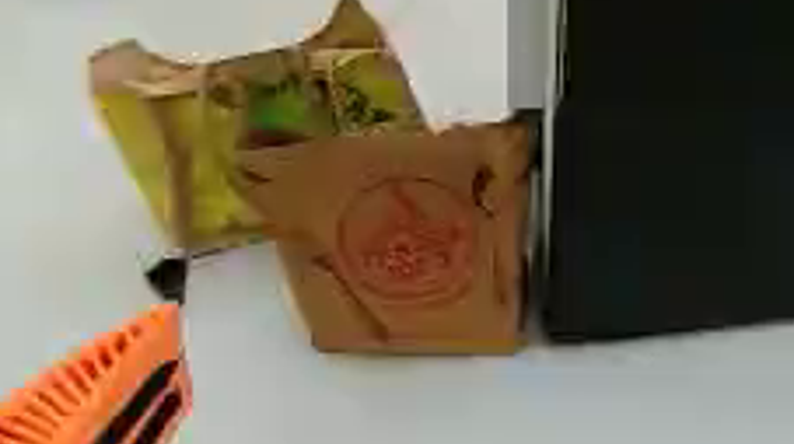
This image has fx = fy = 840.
Q: Width of the brown paper bag near (397, 228) please.
A: 31.4 centimeters
Q: What's the depth to the brown paper bag near (397, 228)?
A: 106.1 centimeters
